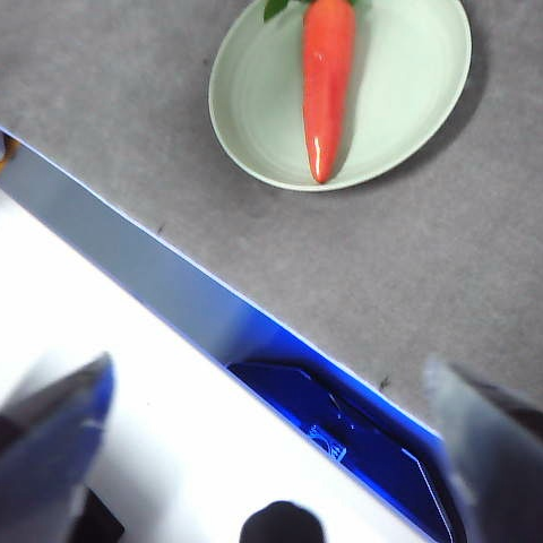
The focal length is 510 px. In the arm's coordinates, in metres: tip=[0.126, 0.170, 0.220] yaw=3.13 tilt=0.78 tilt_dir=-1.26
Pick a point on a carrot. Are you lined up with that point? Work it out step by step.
Carrot: pixel (328, 25)
Where the gripper would land if lowered straight down: (370, 425)
Error right in the picture ≈ -0.008 m
Error up in the picture ≈ 0.278 m
Picture right, in the arm's axes = (cos(yaw), sin(yaw)) = (cos(3.13), sin(3.13)) = (-1.000, 0.012)
Picture up, in the arm's axes = (-sin(yaw), cos(yaw)) = (-0.012, -1.000)
Move = error right × picture right + error up × picture up = -0.008 × (-1.000, 0.012) + 0.278 × (-0.012, -1.000) = (0.005, -0.278) m
Target = tip + move = (0.126, 0.170) + (0.005, -0.278) = (0.131, -0.108) m
Distance to move = √(0.005² + (-0.278)²) = 0.278 m
Lined up (within 0.02 m)? 0.278 ≥ 0.02, so no
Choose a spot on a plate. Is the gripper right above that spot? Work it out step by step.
Plate: pixel (412, 59)
Where the gripper would land if lowered straight down: (370, 425)
Error right in the picture ≈ 0.048 m
Error up in the picture ≈ 0.261 m
Picture right, in the arm's axes = (cos(yaw), sin(yaw)) = (cos(3.13), sin(3.13)) = (-1.000, 0.012)
Picture up, in the arm's axes = (-sin(yaw), cos(yaw)) = (-0.012, -1.000)
Move = error right × picture right + error up × picture up = 0.048 × (-1.000, 0.012) + 0.261 × (-0.012, -1.000) = (-0.051, -0.260) m
Target = tip + move = (0.126, 0.170) + (-0.051, -0.260) = (0.075, -0.090) m
Distance to move = √((-0.051)² + (-0.260)²) = 0.265 m
Lined up (within 0.02 m)? 0.265 ≥ 0.02, so no
